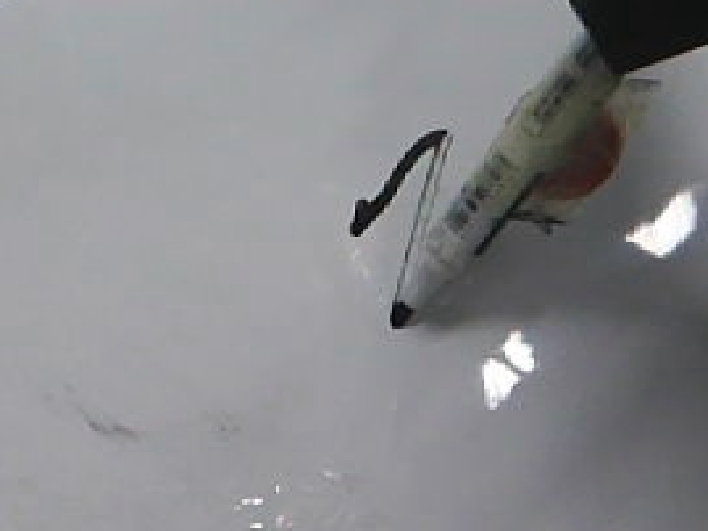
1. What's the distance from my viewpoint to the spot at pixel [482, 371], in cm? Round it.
Around 35 centimeters.
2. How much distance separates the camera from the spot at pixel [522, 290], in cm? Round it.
37 centimeters from the camera.
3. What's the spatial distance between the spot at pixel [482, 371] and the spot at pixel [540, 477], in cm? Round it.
Roughly 3 centimeters in a straight line.
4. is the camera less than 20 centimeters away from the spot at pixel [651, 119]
No.
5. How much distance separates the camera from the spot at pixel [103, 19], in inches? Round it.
Around 13 inches.
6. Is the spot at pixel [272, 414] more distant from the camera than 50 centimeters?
No.
